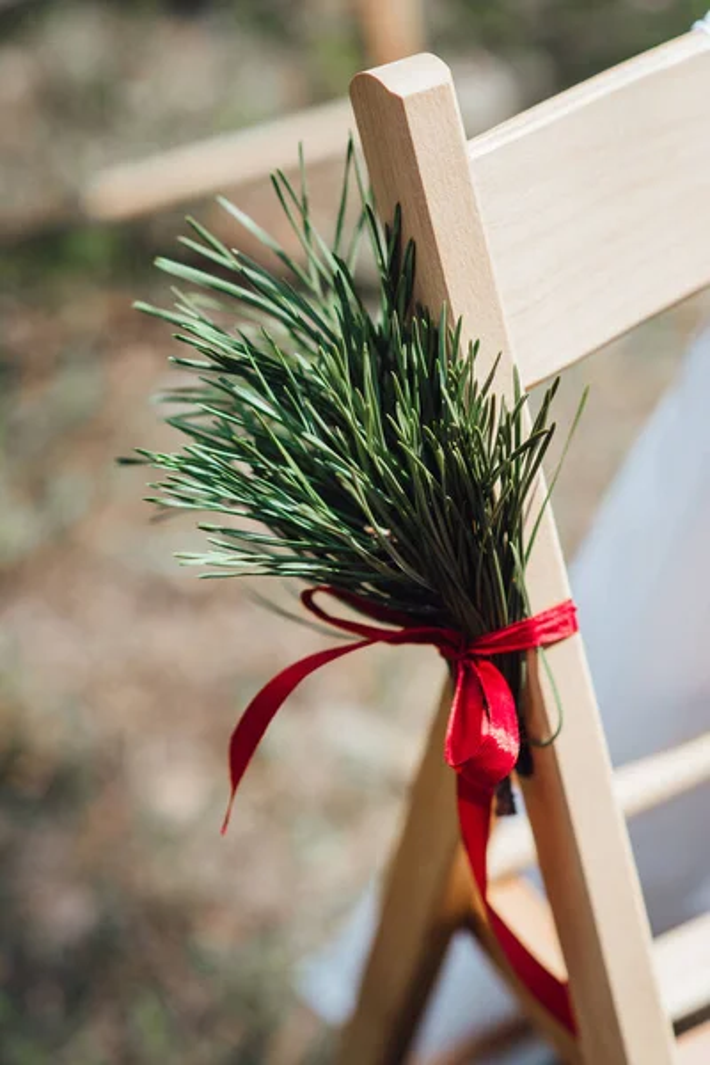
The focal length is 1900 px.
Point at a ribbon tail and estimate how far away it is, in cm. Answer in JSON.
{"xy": [501, 930], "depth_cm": 64.1}
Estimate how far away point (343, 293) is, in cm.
53.5
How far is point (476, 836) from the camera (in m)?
0.59
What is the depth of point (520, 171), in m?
0.52
